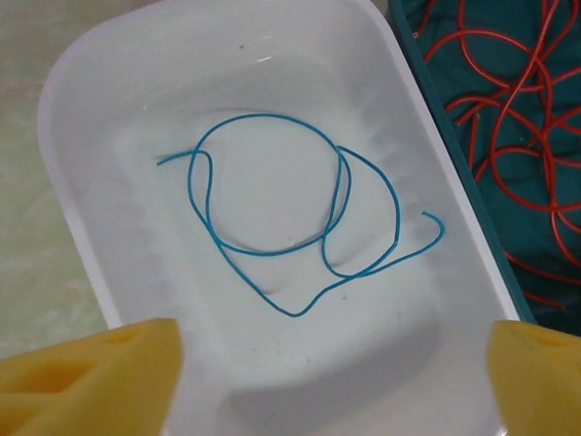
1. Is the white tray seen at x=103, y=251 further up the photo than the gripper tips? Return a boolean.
True.
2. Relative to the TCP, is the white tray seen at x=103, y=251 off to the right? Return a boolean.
false
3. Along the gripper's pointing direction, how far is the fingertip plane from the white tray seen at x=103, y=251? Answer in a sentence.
It's 65 mm.
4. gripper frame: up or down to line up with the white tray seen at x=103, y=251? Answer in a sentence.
It's down in the gripper's frame.
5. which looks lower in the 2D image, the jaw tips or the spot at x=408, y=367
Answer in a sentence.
The spot at x=408, y=367 is lower in the 2D image.
